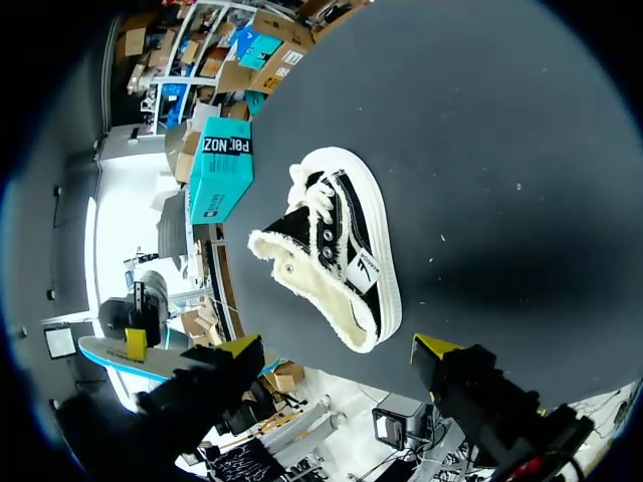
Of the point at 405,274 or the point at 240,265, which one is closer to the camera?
the point at 405,274

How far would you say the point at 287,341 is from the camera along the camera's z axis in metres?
0.46

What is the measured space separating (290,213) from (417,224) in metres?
0.14

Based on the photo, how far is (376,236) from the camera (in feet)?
0.75

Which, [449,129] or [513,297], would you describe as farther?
[449,129]

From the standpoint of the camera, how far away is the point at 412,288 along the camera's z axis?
0.23m

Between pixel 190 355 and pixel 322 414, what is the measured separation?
2142mm

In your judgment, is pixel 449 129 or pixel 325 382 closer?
pixel 449 129

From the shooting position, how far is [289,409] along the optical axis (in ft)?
7.38

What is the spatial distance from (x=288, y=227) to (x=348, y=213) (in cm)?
6.5

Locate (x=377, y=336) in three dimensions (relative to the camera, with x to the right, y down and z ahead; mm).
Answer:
(47, 90, 221)

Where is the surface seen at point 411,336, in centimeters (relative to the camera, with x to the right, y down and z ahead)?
(9.3, 9.7, 23.1)

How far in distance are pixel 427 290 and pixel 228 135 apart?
60.2 cm

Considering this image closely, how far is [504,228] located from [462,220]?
4.5cm

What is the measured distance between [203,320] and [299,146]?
161.7 cm

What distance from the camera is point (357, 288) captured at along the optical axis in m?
0.21

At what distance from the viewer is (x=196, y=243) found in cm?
144.3

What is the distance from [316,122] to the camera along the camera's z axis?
30.7 centimetres

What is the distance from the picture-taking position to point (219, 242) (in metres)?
1.36

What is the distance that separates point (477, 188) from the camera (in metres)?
0.16

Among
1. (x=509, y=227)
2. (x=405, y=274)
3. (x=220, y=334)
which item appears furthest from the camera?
(x=220, y=334)

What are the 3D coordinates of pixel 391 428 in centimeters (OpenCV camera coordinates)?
(27.7, 84.5, 75.6)

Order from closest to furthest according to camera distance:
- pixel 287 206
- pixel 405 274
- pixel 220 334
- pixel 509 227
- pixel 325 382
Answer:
pixel 509 227 < pixel 405 274 < pixel 287 206 < pixel 220 334 < pixel 325 382
